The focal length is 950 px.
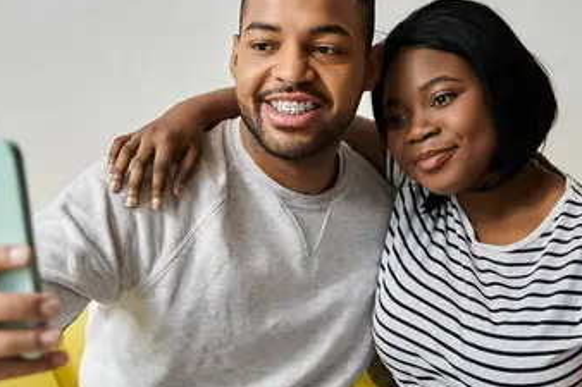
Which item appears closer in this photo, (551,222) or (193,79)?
(551,222)

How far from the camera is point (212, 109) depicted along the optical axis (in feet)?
4.49

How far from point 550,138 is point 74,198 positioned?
118 cm

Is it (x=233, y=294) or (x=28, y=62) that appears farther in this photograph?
(x=28, y=62)

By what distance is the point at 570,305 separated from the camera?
1.18 meters

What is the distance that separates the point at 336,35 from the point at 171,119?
0.25m

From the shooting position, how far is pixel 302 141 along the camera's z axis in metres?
1.23

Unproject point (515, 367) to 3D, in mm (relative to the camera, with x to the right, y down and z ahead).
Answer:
(278, 215, 1196)

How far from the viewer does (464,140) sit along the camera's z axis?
1.21 meters

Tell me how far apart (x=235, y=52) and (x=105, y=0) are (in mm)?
718

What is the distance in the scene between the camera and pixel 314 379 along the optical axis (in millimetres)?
1324

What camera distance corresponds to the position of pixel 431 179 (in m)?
1.24

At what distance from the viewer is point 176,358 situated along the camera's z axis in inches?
48.4

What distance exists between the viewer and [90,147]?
1953mm

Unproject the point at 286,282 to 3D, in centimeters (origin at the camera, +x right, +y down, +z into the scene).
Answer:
(-1, 12, 128)

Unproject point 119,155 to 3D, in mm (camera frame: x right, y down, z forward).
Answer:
(-218, -48, 1203)

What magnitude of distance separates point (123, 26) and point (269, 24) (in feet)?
2.55

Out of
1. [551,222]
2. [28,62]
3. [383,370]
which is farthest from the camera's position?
[28,62]

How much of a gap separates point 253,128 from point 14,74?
0.87 metres

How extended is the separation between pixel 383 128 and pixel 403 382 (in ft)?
1.18

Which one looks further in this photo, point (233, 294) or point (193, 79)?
point (193, 79)

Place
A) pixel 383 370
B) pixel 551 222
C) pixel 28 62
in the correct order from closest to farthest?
pixel 551 222
pixel 383 370
pixel 28 62

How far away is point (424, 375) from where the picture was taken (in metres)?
1.30
